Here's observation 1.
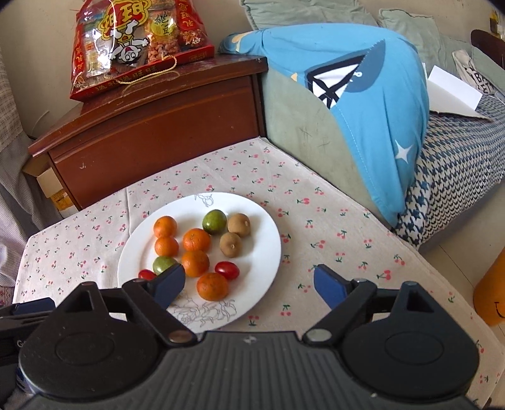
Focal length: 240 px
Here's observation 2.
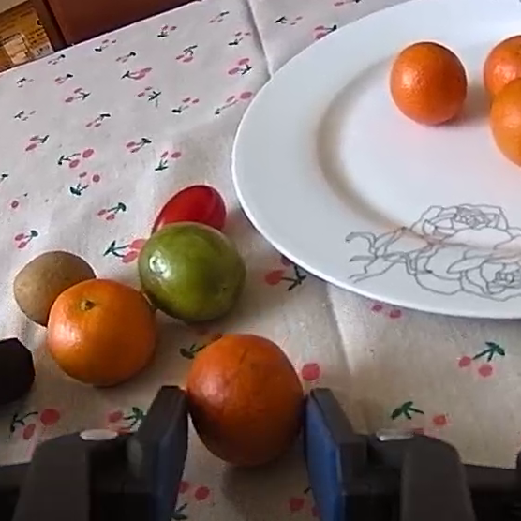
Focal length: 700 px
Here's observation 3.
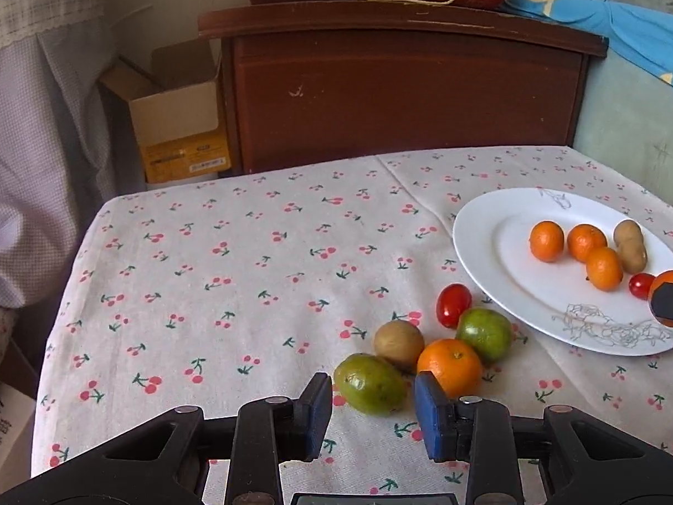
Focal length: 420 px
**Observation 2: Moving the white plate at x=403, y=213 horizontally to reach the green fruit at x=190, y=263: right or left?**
left

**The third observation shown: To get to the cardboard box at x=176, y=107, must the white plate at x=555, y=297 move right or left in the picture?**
left

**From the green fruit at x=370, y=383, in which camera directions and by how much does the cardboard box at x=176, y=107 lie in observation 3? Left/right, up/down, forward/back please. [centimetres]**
left by 25.7 cm, then up by 27.4 cm, then forward by 27.2 cm

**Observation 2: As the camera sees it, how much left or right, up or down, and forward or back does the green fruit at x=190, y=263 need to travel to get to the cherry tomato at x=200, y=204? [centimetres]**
right by 0.1 cm, then up by 1.9 cm, then forward by 3.5 cm

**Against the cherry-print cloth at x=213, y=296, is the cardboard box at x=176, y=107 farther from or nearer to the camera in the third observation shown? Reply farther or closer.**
farther

